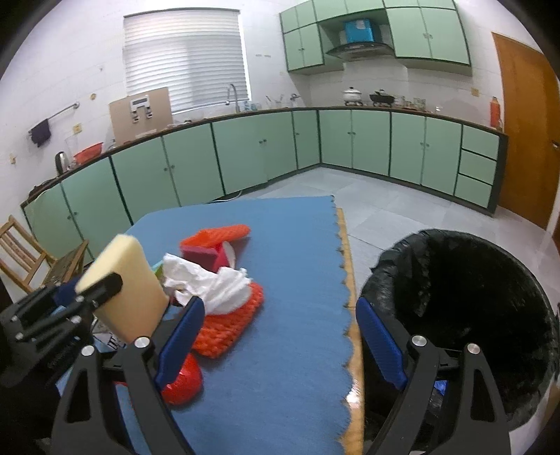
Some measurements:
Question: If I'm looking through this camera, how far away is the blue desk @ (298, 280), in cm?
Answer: 28.3 cm

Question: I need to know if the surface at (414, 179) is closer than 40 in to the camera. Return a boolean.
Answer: false

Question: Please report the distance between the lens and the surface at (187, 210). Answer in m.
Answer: 0.541 m

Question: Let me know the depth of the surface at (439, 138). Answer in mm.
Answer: 1383 mm

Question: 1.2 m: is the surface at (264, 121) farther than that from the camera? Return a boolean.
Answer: true

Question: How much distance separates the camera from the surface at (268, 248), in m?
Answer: 0.354 m

